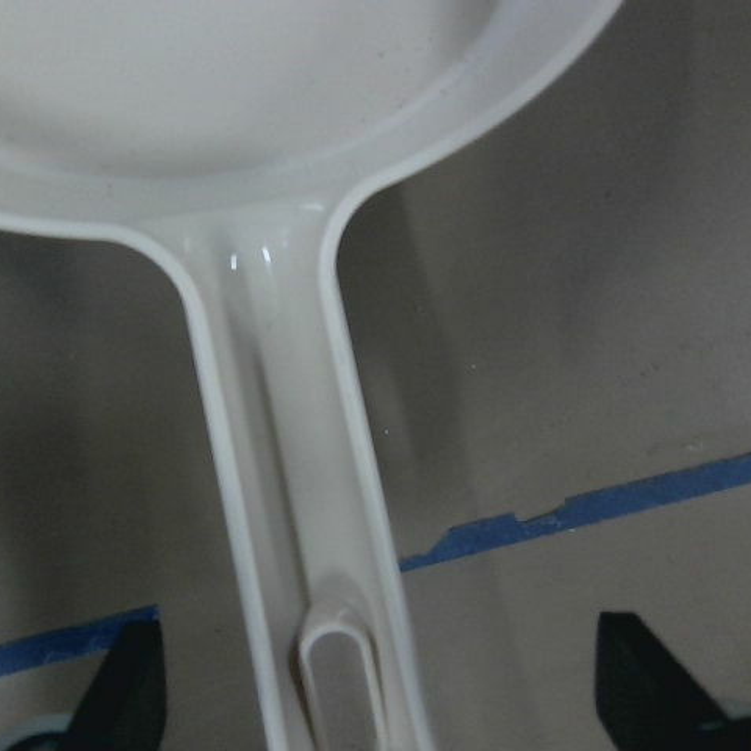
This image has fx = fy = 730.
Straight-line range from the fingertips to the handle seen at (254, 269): 0.085m.
